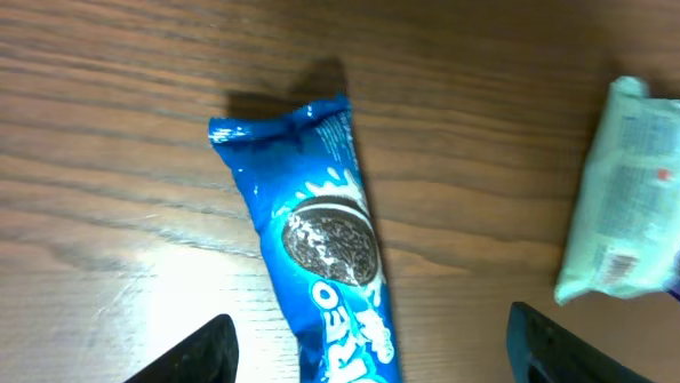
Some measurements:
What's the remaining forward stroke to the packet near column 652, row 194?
0.108 m
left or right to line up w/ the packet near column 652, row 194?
Right
